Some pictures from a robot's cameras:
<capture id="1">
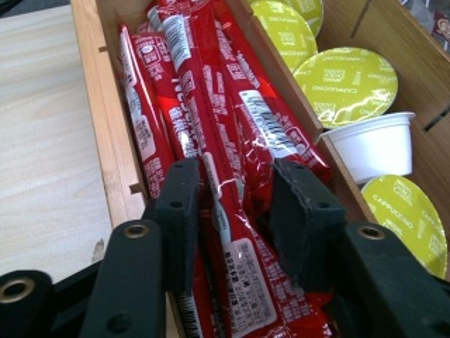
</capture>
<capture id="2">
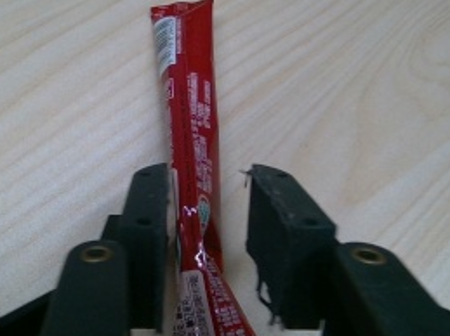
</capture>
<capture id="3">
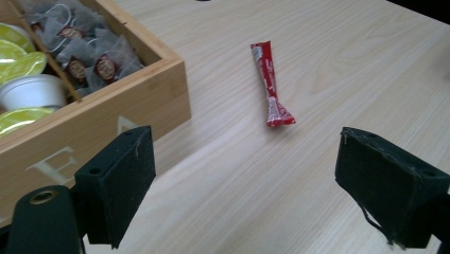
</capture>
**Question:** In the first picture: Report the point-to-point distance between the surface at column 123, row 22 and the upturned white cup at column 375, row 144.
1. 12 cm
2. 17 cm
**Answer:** 2

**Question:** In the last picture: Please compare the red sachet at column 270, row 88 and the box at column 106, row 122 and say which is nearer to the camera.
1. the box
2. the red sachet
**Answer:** 1

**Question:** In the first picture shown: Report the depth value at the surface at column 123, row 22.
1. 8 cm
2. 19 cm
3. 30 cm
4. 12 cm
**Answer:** 2

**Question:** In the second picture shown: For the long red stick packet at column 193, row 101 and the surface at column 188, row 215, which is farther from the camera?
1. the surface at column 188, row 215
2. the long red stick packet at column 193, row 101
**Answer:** 2

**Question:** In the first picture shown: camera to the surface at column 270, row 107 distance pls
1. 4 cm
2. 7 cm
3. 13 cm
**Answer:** 3

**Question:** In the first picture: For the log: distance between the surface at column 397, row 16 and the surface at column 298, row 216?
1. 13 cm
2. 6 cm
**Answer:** 1

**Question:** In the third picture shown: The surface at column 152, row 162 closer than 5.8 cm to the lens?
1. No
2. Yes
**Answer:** 1

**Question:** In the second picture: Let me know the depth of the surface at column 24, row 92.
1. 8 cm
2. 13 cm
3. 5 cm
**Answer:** 2

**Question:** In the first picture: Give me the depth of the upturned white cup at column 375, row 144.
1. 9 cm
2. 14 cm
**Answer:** 2

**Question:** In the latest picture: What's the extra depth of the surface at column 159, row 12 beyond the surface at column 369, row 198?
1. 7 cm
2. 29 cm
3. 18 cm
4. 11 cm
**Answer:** 2

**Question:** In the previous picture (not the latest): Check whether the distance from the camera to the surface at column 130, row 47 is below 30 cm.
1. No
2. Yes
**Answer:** 2

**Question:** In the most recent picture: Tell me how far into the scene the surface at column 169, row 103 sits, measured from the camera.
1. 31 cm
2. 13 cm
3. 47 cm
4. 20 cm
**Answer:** 4

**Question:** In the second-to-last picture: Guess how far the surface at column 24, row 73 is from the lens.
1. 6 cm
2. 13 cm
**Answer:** 2

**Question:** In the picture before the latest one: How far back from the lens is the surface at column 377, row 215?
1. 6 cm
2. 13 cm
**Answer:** 2

